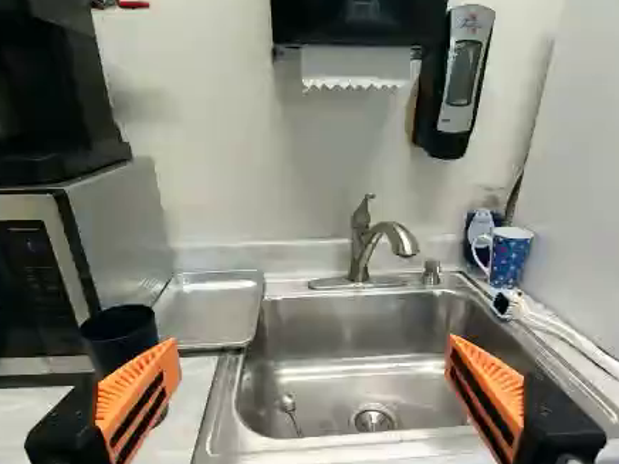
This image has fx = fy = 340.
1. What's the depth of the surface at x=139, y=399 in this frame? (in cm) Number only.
13.4
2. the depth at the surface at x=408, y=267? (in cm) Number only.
95.8
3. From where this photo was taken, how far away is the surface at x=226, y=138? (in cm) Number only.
84.6
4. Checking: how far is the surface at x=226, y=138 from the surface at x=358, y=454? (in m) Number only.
0.722
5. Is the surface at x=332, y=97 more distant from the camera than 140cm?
nope
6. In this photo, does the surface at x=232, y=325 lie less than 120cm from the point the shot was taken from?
yep
